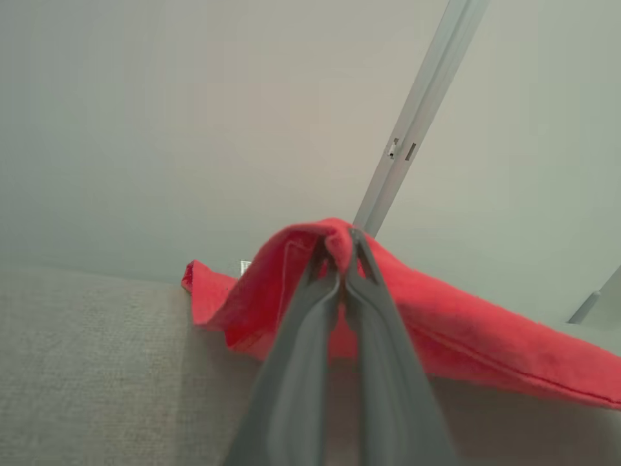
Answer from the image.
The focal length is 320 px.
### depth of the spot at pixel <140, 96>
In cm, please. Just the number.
37.9

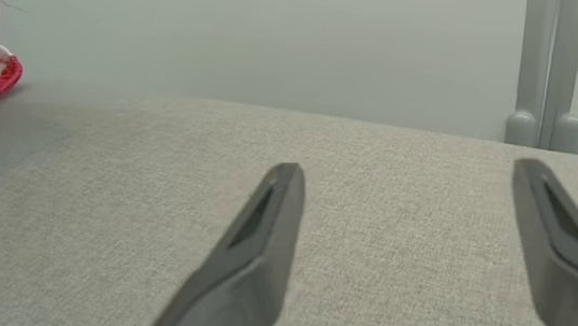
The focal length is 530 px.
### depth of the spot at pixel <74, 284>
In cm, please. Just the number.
29.0

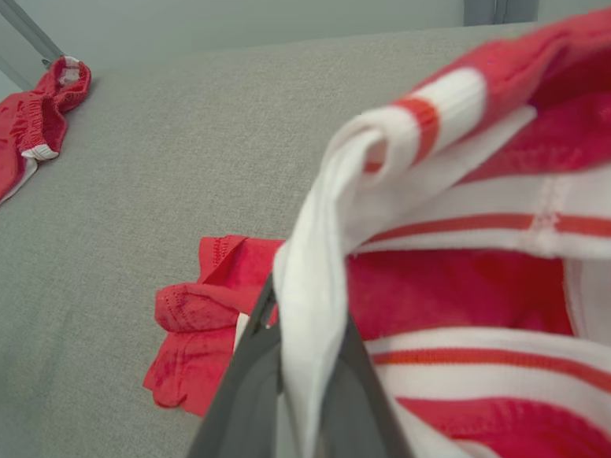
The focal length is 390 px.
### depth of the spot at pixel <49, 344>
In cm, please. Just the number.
29.9

